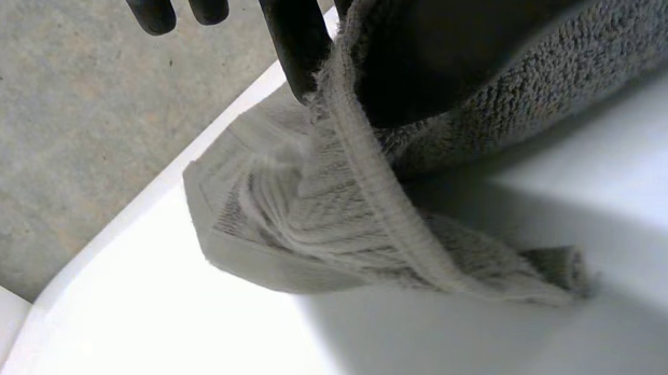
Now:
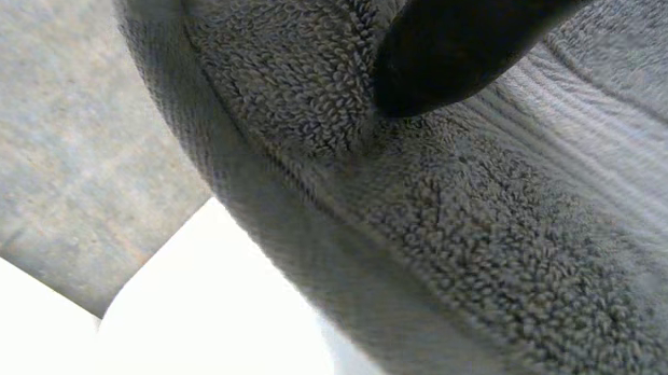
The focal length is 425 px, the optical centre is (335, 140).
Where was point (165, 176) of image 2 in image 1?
[97, 168]
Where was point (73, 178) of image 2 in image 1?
[4, 170]
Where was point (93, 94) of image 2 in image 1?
[22, 90]
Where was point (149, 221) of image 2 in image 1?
[82, 211]
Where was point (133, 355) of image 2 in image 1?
[42, 333]
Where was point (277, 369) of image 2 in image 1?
[134, 335]
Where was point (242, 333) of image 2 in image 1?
[121, 307]
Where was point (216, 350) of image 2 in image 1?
[99, 323]
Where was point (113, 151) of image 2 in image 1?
[44, 144]
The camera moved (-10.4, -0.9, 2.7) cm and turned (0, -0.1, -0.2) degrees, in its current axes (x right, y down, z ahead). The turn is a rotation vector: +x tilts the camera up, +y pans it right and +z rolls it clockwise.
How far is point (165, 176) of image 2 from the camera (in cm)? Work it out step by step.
Match in image 1: (97, 168)
Lens distortion: small
With the camera's turn undone = (97, 168) rotated by (0, 0.1, 0.2) degrees = (98, 167)
Parallax in x = 98 - 165 = -67 px
Pixels from centre = 98 - 335 = -237 px
Depth = (focal length * move right - pixels from centre * move ahead) / parallax = (425 * (-10.4) - (-237) * 2.7) / (-67) = (-4420 - (-639.9)) / (-67) = -3780.1 / (-67) = 56.4 cm
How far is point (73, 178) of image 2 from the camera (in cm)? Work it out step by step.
Match in image 1: (4, 170)
Lens distortion: small
With the camera's turn undone = (4, 170) rotated by (0, 0.1, 0.2) degrees = (5, 169)
Parallax in x = 5 - 73 = -68 px
Pixels from centre = 5 - 335 = -330 px
Depth = (focal length * move right - pixels from centre * move ahead) / parallax = (425 * (-10.4) - (-330) * 2.7) / (-68) = (-4420 - (-891)) / (-68) = -3529 / (-68) = 51.9 cm
